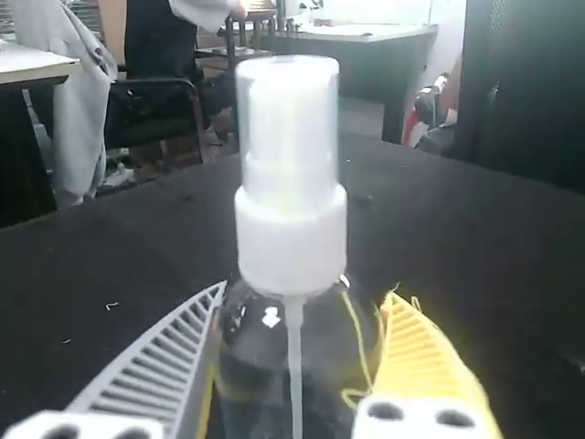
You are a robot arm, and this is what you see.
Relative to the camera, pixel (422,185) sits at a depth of 37.5 cm.
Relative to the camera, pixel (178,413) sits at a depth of 8.1 cm.
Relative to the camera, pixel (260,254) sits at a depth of 9.1 cm.
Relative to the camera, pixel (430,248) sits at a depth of 28.8 cm.
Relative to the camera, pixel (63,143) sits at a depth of 133.0 cm.
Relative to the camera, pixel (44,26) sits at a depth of 126.1 cm.
